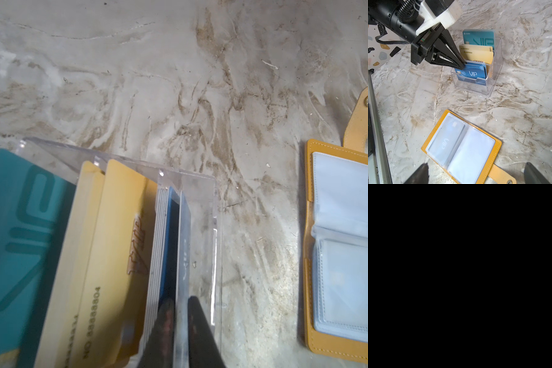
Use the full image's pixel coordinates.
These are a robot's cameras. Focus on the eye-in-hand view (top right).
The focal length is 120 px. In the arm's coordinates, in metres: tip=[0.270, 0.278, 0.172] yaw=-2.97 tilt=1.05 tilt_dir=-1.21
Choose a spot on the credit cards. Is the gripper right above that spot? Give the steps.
Credit cards: at (445, 140)
Spot straight below the gripper: (502, 175)
Gap right in the picture ≈ -0.117 m
Gap up in the picture ≈ 0.063 m
Picture right, in the arm's axes = (cos(yaw), sin(yaw)) = (cos(-2.97), sin(-2.97)) = (-0.985, -0.171)
Picture up, in the arm's axes = (-sin(yaw), cos(yaw)) = (0.171, -0.985)
Move = gap right × picture right + gap up × picture up = -0.117 × (-0.985, -0.171) + 0.063 × (0.171, -0.985) = (0.126, -0.042) m
New position = tip + move = (0.270, 0.278) + (0.126, -0.042) = (0.396, 0.236) m
Length of the move = √(0.126² + (-0.042)²) = 0.133 m
Lined up (within 0.02 m)? 0.133 ≥ 0.02, so no
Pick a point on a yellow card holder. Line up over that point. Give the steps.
Yellow card holder: at (472, 157)
Spot straight below the gripper: (502, 175)
Gap right in the picture ≈ -0.054 m
Gap up in the picture ≈ 0.029 m
Picture right, in the arm's axes = (cos(yaw), sin(yaw)) = (cos(-2.97), sin(-2.97)) = (-0.985, -0.171)
Picture up, in the arm's axes = (-sin(yaw), cos(yaw)) = (0.171, -0.985)
Move = gap right × picture right + gap up × picture up = -0.054 × (-0.985, -0.171) + 0.029 × (0.171, -0.985) = (0.058, -0.019) m
New position = tip + move = (0.270, 0.278) + (0.058, -0.019) = (0.328, 0.259) m
Length of the move = √(0.058² + (-0.019)²) = 0.061 m
Lined up before the move (within 0.02 m)? 0.061 ≥ 0.02, so no
